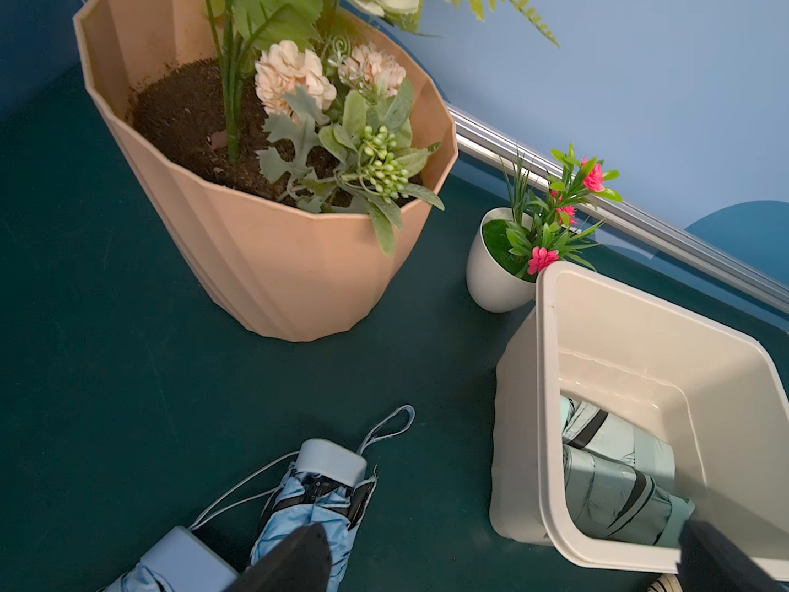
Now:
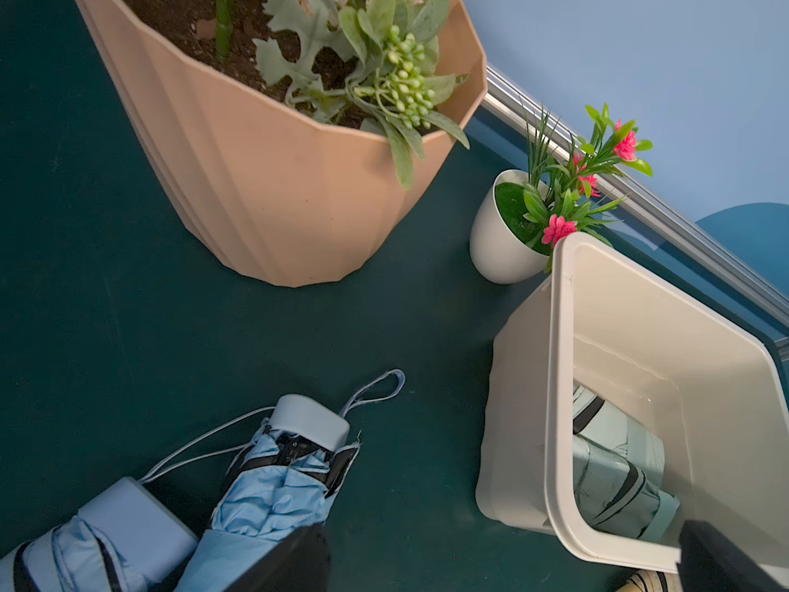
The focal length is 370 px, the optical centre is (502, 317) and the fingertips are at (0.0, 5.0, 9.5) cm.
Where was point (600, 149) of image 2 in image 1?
[570, 184]
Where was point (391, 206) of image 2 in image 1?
[383, 265]
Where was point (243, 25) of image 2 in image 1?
[249, 128]
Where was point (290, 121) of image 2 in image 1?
[289, 216]
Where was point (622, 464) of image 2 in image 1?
[629, 473]
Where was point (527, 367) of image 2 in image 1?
[523, 391]
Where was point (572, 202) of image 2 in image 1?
[551, 234]
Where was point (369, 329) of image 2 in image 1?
[380, 371]
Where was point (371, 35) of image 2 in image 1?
[346, 143]
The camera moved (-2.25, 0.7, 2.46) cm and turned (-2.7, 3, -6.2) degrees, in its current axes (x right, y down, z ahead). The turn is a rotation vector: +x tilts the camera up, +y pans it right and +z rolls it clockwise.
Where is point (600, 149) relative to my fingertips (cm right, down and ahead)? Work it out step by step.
Match in image 1: (570, 184)
Lens distortion: small
Without the rotation = (570, 184) rotated by (2.7, -3, 6.2) degrees = (566, 173)
Parallax in x = 566 - 600 = -34 px
Pixels from centre = 566 - 502 = 64 px
Depth = (focal length · move right - pixels from centre · move ahead) / parallax = (370 · (-2.25) - 64 · 2.46) / (-34) = (-832.5 - 157.44) / (-34) = -989.94 / (-34) = 29.1 cm
Right of the camera ≈ 7.7 cm
Down from the camera ≈ -12.3 cm
From the fingertips = (right, down, depth) - fingertips = (7.7, -12.3, 29.1) - (0.0, 5.0, 9.5) = (7.7, -17.3, 19.6) cm
Between the fingers? no
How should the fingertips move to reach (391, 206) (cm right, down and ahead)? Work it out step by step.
Match in image 1: (383, 265)
Lens distortion: small, but non-square pixels can throw off triangulation
Depth by eye ≈ 21.9 cm
Right of the camera ≈ -6.6 cm
Down from the camera ≈ -6.1 cm
From the fingertips = (right, down, depth) - fingertips = (-6.6, -6.1, 21.9) - (0.0, 5.0, 9.5) = (-6.6, -11.1, 12.4) cm
Between the fingers? no
